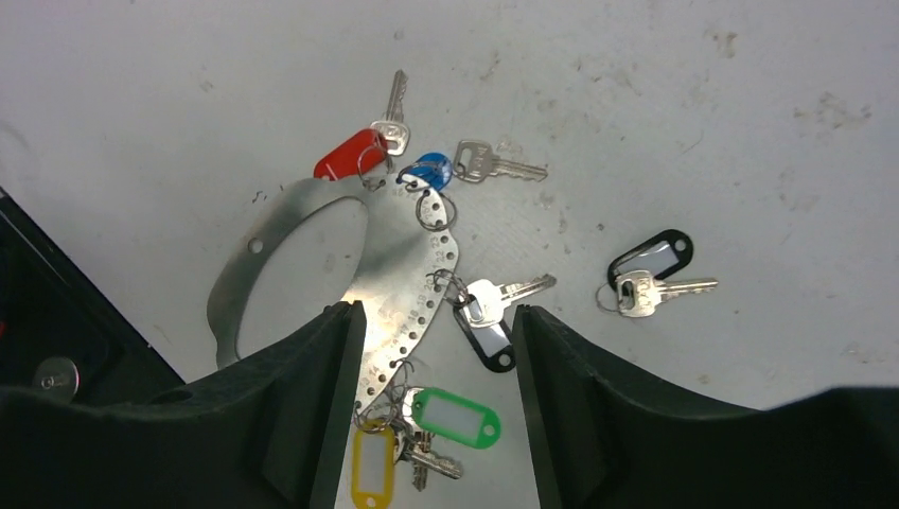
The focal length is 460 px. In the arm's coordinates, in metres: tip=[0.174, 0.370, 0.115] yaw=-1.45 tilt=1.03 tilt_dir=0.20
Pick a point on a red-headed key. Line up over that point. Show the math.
Red-headed key: at (360, 153)
Spot straight below the gripper: (465, 315)
Error right in the picture: about -0.058 m
Error up in the picture: about 0.092 m
Picture right, in the arm's axes = (cos(yaw), sin(yaw)) = (cos(-1.45), sin(-1.45)) = (0.121, -0.993)
Picture up, in the arm's axes = (-sin(yaw), cos(yaw)) = (0.993, 0.121)
Move = error right * picture right + error up * picture up = -0.058 * (0.121, -0.993) + 0.092 * (0.993, 0.121) = (0.084, 0.069) m
Goal = tip + move = (0.174, 0.370) + (0.084, 0.069) = (0.258, 0.439) m
Distance to move = sqrt(0.084^2 + 0.069^2) = 0.109 m
Already lined up (within 0.02 m)? 0.109 >= 0.02, so no
